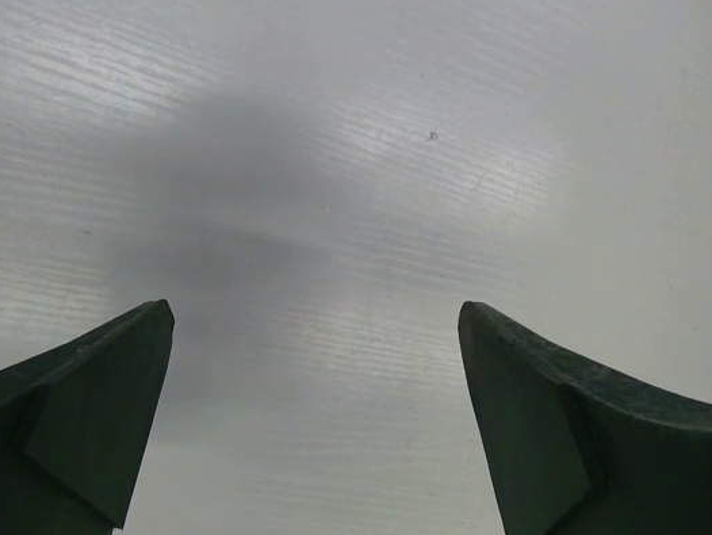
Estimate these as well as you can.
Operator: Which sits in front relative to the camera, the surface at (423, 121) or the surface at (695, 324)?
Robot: the surface at (423, 121)
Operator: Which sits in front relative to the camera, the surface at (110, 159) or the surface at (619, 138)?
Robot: the surface at (110, 159)
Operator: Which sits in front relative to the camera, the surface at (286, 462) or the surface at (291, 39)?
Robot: the surface at (291, 39)
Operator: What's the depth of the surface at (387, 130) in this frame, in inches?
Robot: 7.7 in
